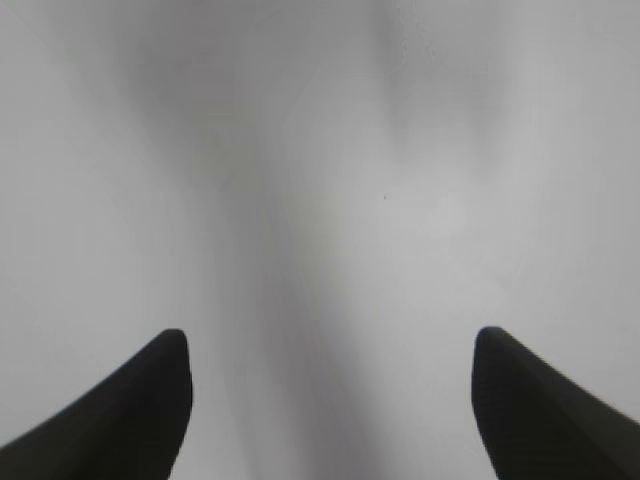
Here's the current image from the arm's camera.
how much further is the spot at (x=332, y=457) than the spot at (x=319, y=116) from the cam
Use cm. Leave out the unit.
8.0
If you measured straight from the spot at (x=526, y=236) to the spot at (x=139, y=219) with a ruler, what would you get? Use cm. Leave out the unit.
17.7
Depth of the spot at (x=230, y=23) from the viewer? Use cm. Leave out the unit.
19.3
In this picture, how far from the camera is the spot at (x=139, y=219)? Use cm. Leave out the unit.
23.5
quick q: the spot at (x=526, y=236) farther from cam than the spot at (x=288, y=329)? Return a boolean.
False
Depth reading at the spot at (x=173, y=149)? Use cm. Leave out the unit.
21.8
